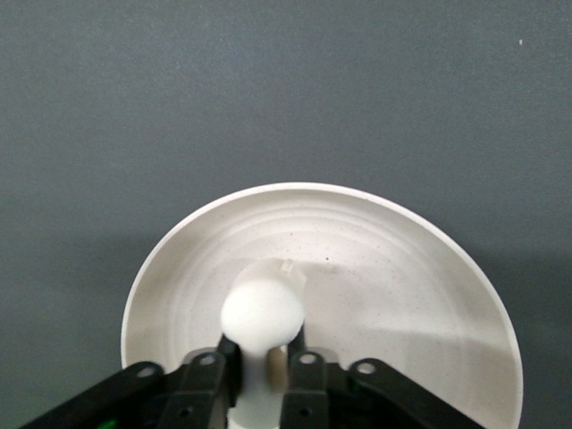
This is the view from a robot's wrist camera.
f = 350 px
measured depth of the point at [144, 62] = 7.4 inches
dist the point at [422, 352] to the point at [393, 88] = 5.3 inches
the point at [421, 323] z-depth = 6.9 inches
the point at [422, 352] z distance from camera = 7.0 inches
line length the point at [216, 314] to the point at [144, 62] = 5.7 inches
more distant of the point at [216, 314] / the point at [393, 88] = the point at [216, 314]
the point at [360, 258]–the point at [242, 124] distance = 3.7 inches
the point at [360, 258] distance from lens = 7.0 inches
